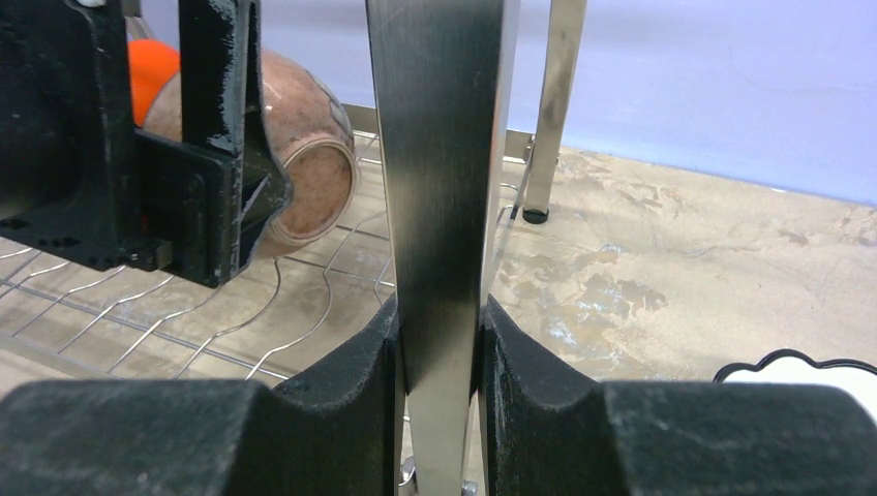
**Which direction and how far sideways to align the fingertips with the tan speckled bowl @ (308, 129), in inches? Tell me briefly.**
3.0in left, roughly.

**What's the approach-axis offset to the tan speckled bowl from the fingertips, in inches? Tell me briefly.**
Close to 5.1in.

